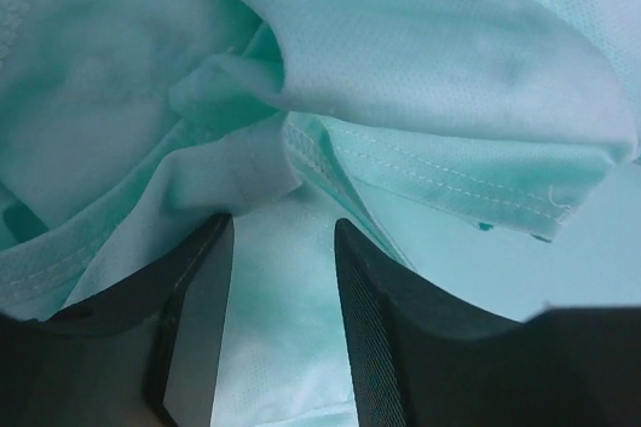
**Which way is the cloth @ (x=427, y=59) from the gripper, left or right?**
Relative to the gripper, the cloth @ (x=427, y=59) is on the right.

